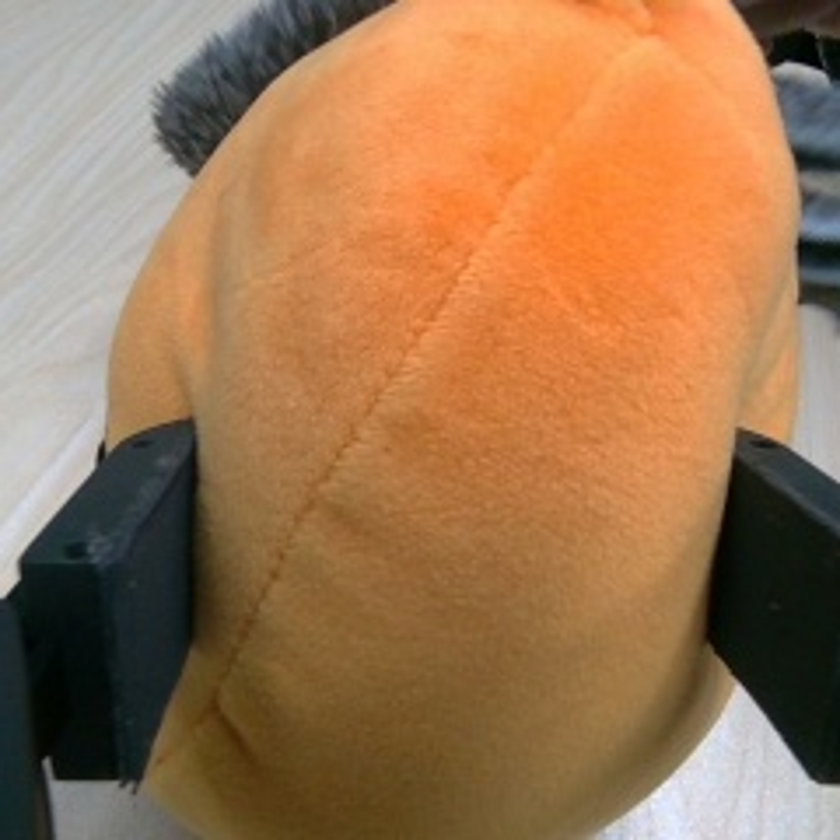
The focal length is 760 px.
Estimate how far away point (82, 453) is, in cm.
19.5
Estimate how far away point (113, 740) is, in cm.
6.9
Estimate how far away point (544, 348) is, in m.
0.07
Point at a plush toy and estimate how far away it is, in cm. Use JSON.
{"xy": [460, 316], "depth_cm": 7.1}
